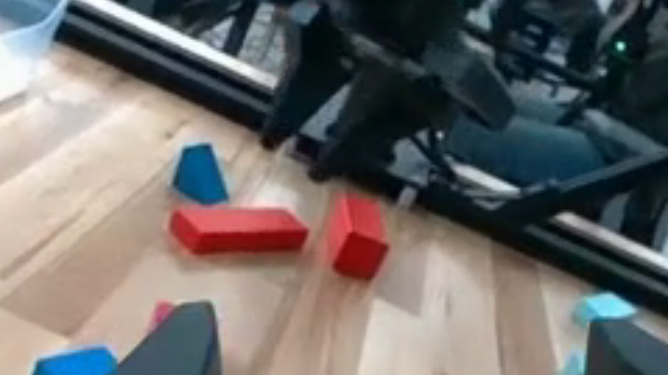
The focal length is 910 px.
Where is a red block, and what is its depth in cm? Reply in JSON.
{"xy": [213, 228], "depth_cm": 53.8}
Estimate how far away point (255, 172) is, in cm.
68.5
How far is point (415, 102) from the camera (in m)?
0.55
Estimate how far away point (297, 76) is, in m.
0.63
